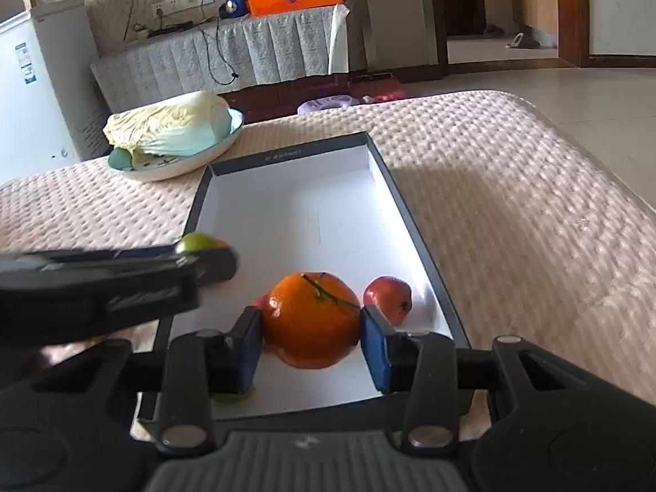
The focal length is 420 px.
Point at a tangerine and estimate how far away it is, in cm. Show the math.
Position in the image: (311, 321)
Endpoints: (302, 272), (321, 368)
Span in the image = sqrt((321 - 302)^2 + (368 - 272)^2) = 98 px
Real span: about 3.3 cm
Distance from the camera = focal length * real span / span in the image = 420 * 3.3 / 98 = 14.1 cm
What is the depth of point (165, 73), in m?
1.780
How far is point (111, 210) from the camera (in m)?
0.485
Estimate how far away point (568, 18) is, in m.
2.039
